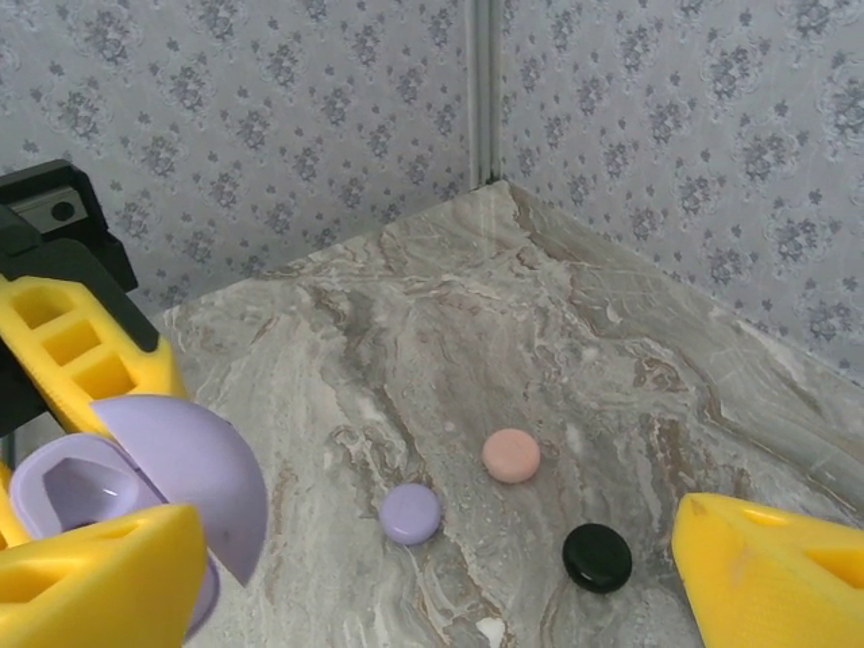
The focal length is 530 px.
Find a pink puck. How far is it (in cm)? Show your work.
Position in the image: (510, 451)
Opposite edges: (482, 455), (540, 455)
Apparent size = 540 - 482 = 58 px
Real size: about 4.9 cm
Distance from the camera = focal length * real size / apparent size = 530 * 4.9 / 58 = 44.8 cm
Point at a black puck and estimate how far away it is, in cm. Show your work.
Position in the image: (598, 560)
Opposite edges: (597, 524), (597, 593)
Apparent size = 593 - 524 = 69 px
Real size: about 4.7 cm
Distance from the camera = focal length * real size / apparent size = 530 * 4.7 / 69 = 36.1 cm
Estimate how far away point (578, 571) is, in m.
0.374
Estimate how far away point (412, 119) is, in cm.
78.2
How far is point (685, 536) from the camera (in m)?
0.091
